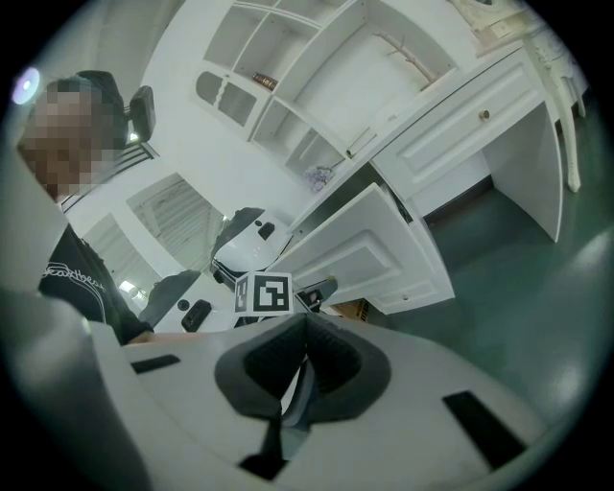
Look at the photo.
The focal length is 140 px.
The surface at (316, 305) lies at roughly twenty-four centimetres from the camera.
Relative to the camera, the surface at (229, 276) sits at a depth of sixty-three centimetres.
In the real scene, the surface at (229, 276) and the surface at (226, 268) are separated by four centimetres, point to point.
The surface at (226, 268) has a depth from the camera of sixty-three centimetres.
